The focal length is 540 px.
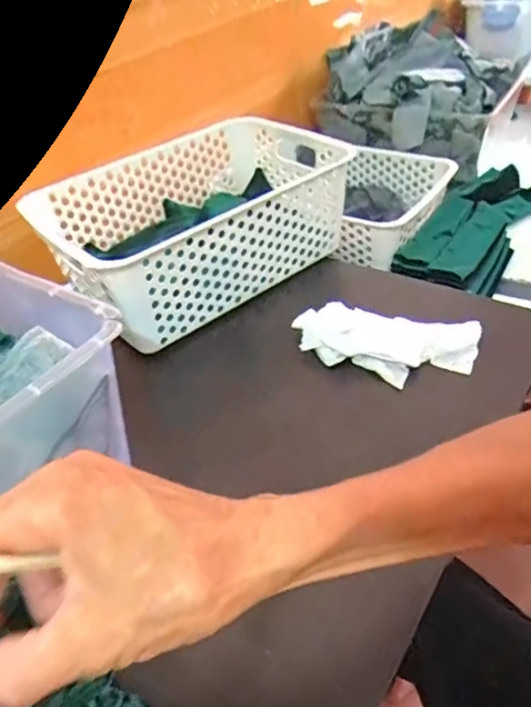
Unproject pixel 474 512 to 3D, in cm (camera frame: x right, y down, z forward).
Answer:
(9.1, 6.9, 23.3)

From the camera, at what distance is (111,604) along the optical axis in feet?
0.575

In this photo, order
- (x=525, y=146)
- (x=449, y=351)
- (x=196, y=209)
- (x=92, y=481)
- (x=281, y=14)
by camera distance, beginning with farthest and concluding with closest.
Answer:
(x=525, y=146) > (x=281, y=14) > (x=196, y=209) > (x=449, y=351) > (x=92, y=481)

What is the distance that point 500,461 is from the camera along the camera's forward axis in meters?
0.234

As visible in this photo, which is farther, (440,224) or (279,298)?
(440,224)

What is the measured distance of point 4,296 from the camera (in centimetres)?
44.7

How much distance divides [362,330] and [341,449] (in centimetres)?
17.5

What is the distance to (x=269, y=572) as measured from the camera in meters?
0.186

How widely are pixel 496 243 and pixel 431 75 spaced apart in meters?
0.340

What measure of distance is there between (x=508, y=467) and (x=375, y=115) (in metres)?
0.821

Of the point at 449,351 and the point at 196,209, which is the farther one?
the point at 196,209

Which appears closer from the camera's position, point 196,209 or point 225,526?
point 225,526

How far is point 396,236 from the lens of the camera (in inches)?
26.52

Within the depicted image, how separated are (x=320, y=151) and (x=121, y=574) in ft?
1.786

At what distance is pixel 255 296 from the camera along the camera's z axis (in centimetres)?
58.7

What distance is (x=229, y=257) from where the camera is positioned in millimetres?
512

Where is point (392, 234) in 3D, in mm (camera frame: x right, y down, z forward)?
(157, -147, 665)

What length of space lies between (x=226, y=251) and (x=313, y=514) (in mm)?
347

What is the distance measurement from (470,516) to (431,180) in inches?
26.30

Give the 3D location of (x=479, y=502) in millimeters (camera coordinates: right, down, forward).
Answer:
(92, 64, 231)

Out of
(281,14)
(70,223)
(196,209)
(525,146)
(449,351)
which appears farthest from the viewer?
(525,146)

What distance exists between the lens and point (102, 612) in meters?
0.175

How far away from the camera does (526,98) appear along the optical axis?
1.745m
